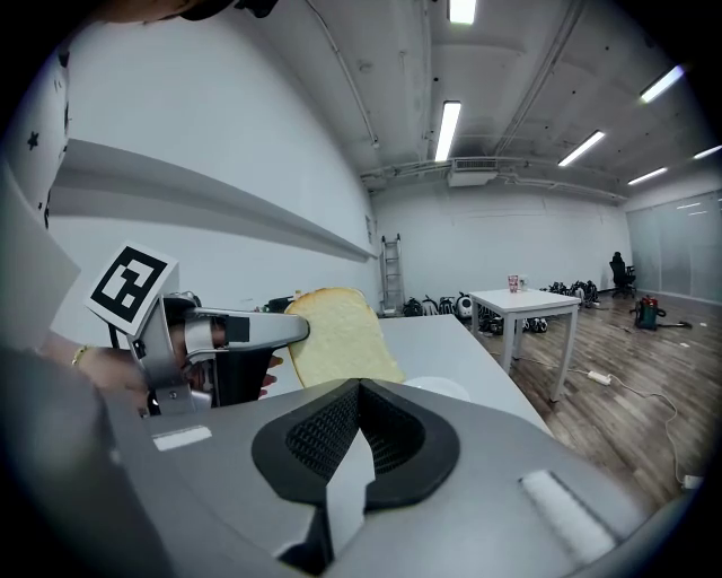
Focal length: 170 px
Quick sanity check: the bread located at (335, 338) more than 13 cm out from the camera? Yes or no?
yes
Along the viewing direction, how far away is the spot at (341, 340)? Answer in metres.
0.181 m
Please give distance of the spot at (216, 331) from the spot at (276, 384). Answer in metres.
0.408 m
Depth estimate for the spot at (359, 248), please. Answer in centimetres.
241.2 cm
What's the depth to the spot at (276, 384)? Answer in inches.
16.4 in
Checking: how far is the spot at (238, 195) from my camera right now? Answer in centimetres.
61.9 cm
